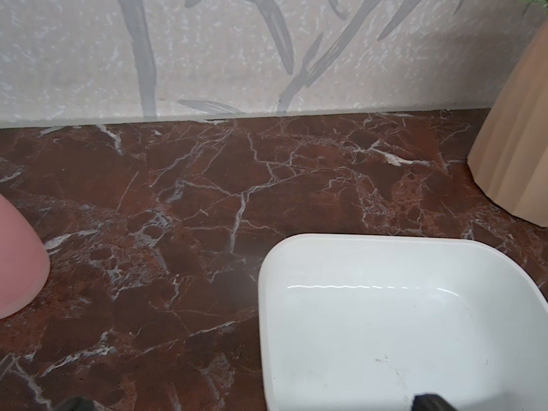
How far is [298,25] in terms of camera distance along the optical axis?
1.519 ft

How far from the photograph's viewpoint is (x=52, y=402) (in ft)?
0.76

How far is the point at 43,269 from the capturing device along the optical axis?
11.01 inches

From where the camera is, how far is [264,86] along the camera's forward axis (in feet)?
1.67

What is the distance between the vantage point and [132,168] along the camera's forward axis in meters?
0.39

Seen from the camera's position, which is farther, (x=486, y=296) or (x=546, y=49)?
(x=546, y=49)

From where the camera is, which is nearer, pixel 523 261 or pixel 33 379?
pixel 33 379

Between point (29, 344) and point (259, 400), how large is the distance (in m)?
0.19

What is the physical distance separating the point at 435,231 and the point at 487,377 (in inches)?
6.24

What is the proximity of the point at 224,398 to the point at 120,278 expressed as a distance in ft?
0.46

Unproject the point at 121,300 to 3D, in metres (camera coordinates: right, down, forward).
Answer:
(-0.140, 0.081, 0.290)

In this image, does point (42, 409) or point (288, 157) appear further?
point (288, 157)

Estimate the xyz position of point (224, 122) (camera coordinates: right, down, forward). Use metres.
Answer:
(-0.072, -0.110, 0.474)

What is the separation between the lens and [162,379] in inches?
10.11

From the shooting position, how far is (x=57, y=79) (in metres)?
0.41

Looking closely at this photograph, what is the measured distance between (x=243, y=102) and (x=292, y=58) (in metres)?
0.09

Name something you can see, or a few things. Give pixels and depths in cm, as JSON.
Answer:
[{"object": "box floor", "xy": [394, 331], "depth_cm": 31.5}]

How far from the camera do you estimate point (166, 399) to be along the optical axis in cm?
24.8
